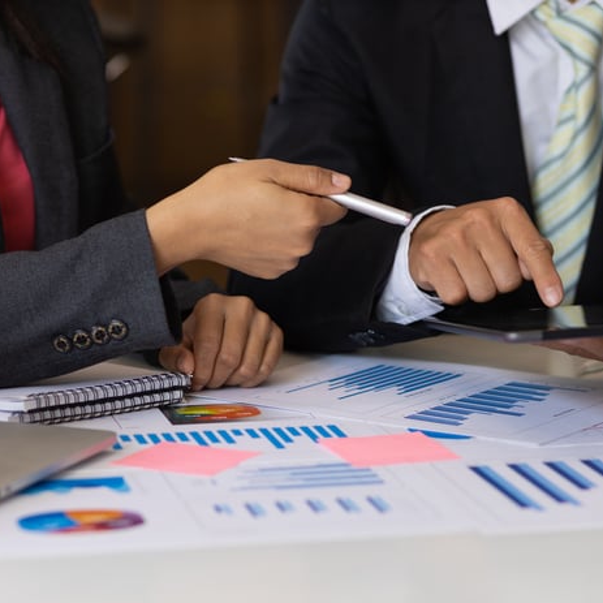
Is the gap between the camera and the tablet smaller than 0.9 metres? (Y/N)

N

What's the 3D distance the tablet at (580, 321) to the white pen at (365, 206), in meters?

0.17 metres

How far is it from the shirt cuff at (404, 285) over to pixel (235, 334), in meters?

0.14 metres

